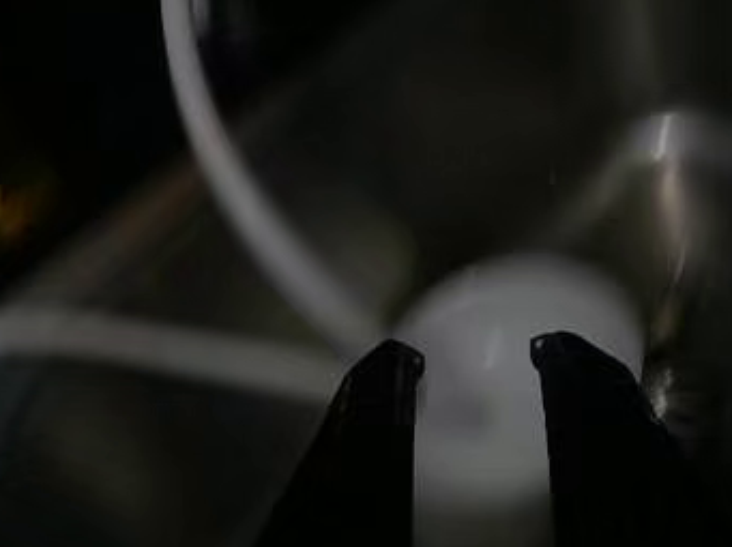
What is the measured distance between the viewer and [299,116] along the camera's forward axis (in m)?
0.368

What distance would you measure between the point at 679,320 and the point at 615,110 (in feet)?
0.464

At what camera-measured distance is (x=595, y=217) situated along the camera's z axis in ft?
1.662

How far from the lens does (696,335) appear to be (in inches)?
17.15

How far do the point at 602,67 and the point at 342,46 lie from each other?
0.192 metres

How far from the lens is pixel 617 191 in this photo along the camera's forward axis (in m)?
0.514

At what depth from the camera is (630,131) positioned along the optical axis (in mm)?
526

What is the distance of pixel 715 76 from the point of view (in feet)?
1.598

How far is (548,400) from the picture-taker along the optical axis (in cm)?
9.5

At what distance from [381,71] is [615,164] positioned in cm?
19.3

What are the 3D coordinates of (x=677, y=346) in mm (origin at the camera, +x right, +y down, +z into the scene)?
(158, 37, 436)

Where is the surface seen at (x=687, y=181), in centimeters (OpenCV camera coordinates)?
(18.9, -5.4, 49.9)

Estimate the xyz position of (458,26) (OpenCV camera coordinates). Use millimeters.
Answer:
(45, -121, 423)

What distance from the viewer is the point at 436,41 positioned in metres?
0.415

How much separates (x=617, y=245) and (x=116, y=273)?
0.918ft

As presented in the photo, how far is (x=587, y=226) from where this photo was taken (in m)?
0.503
